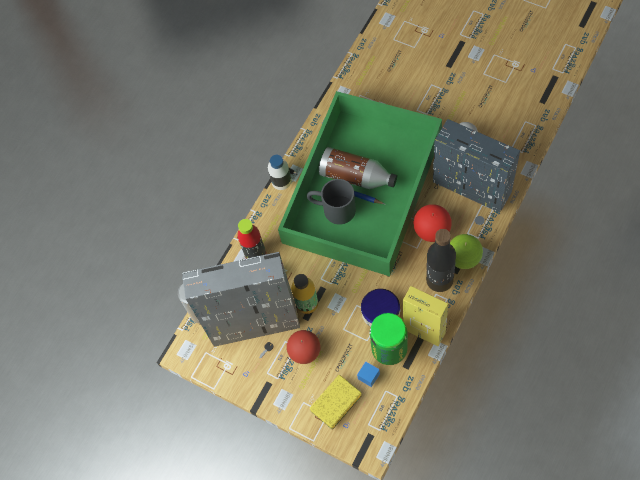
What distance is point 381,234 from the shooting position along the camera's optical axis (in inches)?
85.05

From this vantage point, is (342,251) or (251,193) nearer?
(342,251)

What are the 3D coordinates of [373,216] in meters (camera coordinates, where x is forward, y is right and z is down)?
(2.181, 0.123, -0.054)

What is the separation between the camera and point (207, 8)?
3.60 m

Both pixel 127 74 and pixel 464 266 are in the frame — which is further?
pixel 127 74

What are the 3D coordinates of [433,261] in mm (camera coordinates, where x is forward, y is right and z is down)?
(1965, 234, 44)

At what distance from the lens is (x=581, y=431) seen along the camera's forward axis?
2.82 m

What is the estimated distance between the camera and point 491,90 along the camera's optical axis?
2298mm

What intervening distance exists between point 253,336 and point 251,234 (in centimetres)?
22.4

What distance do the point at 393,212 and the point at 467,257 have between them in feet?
0.72

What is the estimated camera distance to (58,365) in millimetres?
3046

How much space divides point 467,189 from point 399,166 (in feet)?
0.58

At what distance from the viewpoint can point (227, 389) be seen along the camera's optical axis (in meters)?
2.04

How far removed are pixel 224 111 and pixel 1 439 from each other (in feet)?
4.37

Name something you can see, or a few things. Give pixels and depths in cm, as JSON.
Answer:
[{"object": "can", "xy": [379, 304], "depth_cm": 205.6}, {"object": "sponge", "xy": [335, 401], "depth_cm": 198.6}]

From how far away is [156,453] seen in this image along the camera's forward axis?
289.9 cm

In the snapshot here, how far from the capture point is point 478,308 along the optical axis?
300.4 centimetres

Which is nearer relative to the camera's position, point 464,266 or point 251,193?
point 464,266
